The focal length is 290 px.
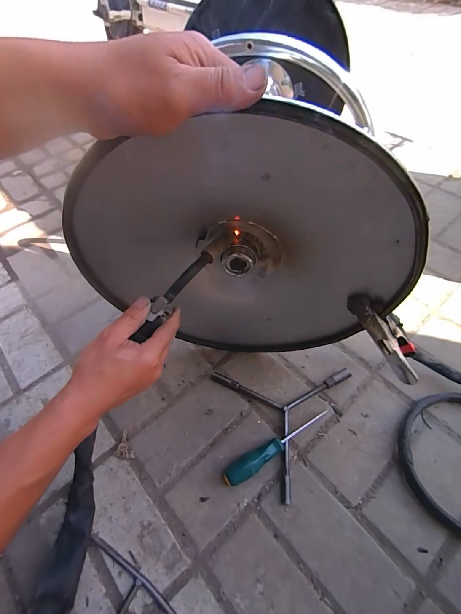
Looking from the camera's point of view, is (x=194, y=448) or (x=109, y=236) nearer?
(x=109, y=236)

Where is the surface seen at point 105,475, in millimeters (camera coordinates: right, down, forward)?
(-192, 259, 420)

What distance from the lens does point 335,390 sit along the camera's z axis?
496 mm

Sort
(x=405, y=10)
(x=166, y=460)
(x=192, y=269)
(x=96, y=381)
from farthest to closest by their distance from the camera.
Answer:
1. (x=405, y=10)
2. (x=166, y=460)
3. (x=192, y=269)
4. (x=96, y=381)

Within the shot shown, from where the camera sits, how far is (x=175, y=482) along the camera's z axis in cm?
41.5

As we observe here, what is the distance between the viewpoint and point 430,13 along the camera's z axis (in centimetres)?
185.6

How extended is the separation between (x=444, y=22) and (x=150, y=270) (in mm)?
2502

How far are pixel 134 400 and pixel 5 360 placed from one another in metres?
0.279

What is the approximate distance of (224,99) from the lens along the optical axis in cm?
18.8

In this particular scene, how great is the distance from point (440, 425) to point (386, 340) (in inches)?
7.73

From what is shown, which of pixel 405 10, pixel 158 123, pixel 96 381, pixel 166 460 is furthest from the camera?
pixel 405 10

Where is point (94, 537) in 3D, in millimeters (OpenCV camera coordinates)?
(-187, 317, 371)

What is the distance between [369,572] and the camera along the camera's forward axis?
13.89 inches

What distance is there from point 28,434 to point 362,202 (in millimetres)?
364

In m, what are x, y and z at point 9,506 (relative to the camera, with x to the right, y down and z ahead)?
(-0.181, 0.164, 0.220)

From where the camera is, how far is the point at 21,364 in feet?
1.750

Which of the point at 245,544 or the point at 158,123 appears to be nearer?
the point at 158,123

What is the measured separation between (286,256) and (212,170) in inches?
5.55

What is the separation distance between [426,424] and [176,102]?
0.542 metres

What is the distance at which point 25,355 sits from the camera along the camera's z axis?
0.546 metres

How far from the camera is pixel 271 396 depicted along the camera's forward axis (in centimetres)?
49.2

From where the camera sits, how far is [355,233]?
315mm
